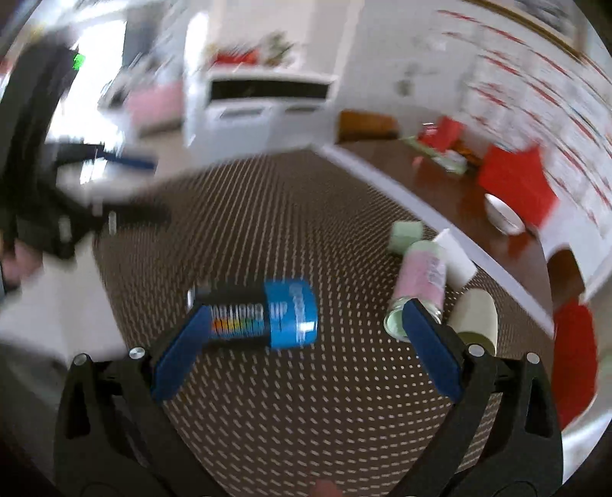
If I'm looking through this camera, how far away is point column 203, row 365 (centimeters)?
Answer:
About 19.2 cm.
If I'm looking through this camera, how far away is point column 372, row 154 (centimeters)?
Answer:
About 69.1 cm.
If I'm looking through this camera, how far away is point column 378, row 431 (centimeters)?
Answer:
About 17.1 cm.
If I'm looking through this camera, how far away is point column 484, row 137 (centimeters)?
Answer:
About 88.0 cm.
If I'm looking through this camera, how far away is point column 243, row 143 (centimeters)?
Answer:
About 125.4 cm.
